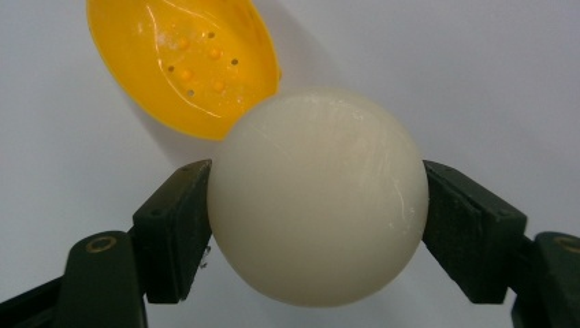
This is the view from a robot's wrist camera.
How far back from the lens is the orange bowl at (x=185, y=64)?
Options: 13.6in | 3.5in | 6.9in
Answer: 6.9in
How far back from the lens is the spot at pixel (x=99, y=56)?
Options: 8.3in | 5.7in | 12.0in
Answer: 8.3in
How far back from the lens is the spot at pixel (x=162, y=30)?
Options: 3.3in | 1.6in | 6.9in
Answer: 6.9in
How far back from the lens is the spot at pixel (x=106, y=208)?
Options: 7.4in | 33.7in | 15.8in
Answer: 7.4in
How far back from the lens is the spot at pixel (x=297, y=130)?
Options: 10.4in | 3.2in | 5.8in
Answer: 3.2in
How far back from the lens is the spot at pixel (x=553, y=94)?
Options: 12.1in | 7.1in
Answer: 7.1in
